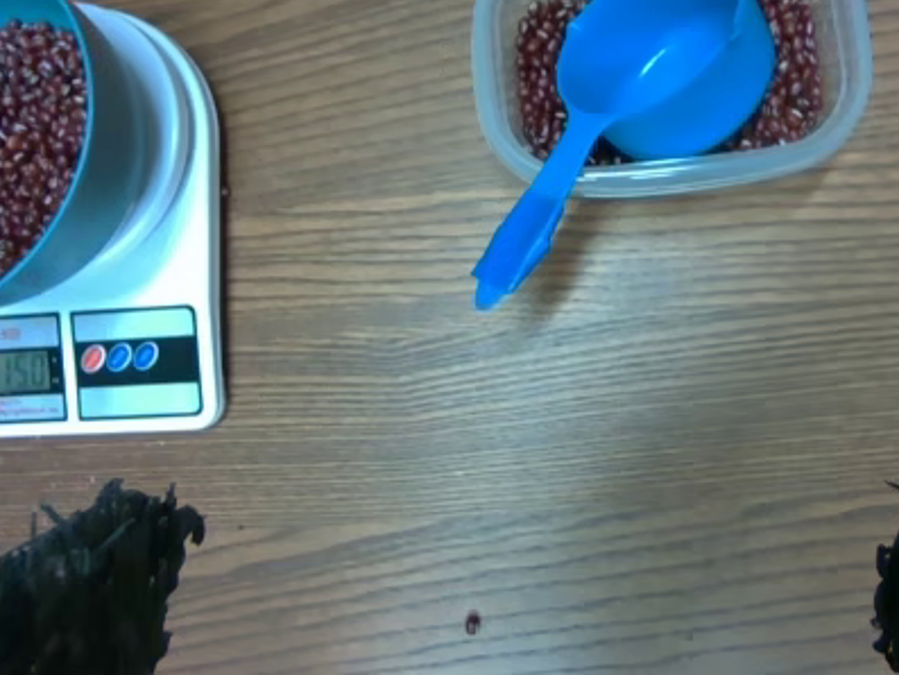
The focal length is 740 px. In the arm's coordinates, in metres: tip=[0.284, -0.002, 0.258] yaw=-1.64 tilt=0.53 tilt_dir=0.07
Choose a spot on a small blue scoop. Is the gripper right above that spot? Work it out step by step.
Small blue scoop: pixel (666, 60)
Where the gripper would land: (590, 388)
Error right in the image ≈ 0.037 m
Error up in the image ≈ 0.155 m
Image right, in the arm's axes = (cos(yaw), sin(yaw)) = (cos(-1.64), sin(-1.64)) = (-0.069, -0.998)
Image up, in the arm's axes = (-sin(yaw), cos(yaw)) = (0.998, -0.069)
Move = error right × image right + error up × image up = 0.037 × (-0.069, -0.998) + 0.155 × (0.998, -0.069) = (0.152, -0.048) m
Target = tip + move = (0.284, -0.002) + (0.152, -0.048) = (0.436, -0.050) m
Distance to move = √(0.152² + (-0.048)²) = 0.159 m
Lined up (within 0.02 m)? 0.159 ≥ 0.02, so no
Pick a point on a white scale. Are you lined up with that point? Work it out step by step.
White scale: pixel (91, 359)
Where the gripper would land: (590, 388)
Error right in the image ≈ -0.251 m
Error up in the image ≈ 0.013 m
Image right, in the arm's axes = (cos(yaw), sin(yaw)) = (cos(-1.64), sin(-1.64)) = (-0.069, -0.998)
Image up, in the arm's axes = (-sin(yaw), cos(yaw)) = (0.998, -0.069)
Move = error right × image right + error up × image up = -0.251 × (-0.069, -0.998) + 0.013 × (0.998, -0.069) = (0.030, 0.250) m
Target = tip + move = (0.284, -0.002) + (0.030, 0.250) = (0.314, 0.248) m
Distance to move = √(0.030² + 0.250²) = 0.252 m
Lined up (within 0.02 m)? 0.252 ≥ 0.02, so no
